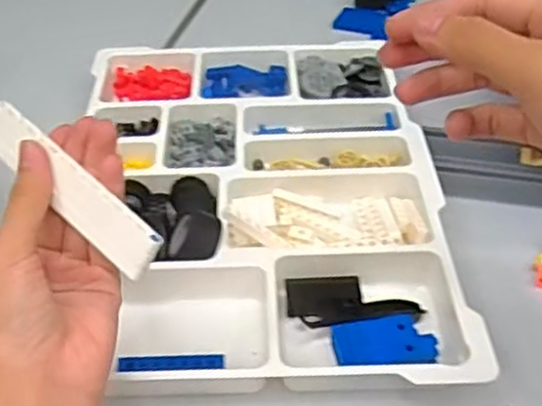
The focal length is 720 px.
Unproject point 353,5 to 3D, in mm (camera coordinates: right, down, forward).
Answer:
(90, -218, 814)

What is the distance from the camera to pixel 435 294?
0.454 metres

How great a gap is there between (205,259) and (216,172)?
9.1 centimetres

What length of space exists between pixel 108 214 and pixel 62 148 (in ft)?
0.148

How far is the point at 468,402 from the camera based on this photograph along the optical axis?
1.323ft

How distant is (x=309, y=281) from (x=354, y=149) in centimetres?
14.1

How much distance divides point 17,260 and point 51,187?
1.63 inches

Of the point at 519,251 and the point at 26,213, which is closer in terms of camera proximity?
the point at 26,213

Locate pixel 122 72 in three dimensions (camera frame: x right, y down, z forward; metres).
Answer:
(-0.136, -0.119, 0.660)

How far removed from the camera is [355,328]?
0.427 metres

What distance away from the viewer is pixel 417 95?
339 mm

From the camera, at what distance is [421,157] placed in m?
0.530

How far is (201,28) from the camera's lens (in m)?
0.815

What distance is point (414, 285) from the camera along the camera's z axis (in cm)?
45.7

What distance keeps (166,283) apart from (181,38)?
0.405 m

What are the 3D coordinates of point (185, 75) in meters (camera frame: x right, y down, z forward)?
(-0.078, -0.116, 0.656)

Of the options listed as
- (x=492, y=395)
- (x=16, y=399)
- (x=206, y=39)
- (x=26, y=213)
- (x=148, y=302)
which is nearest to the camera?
(x=16, y=399)

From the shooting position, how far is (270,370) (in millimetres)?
392

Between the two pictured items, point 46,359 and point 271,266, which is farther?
point 271,266

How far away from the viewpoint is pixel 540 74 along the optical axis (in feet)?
0.894

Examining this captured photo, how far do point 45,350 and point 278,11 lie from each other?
60.0 centimetres

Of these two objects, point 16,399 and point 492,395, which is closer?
point 16,399

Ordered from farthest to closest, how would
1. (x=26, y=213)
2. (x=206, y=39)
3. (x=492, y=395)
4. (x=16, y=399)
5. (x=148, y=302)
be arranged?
(x=206, y=39)
(x=148, y=302)
(x=492, y=395)
(x=26, y=213)
(x=16, y=399)
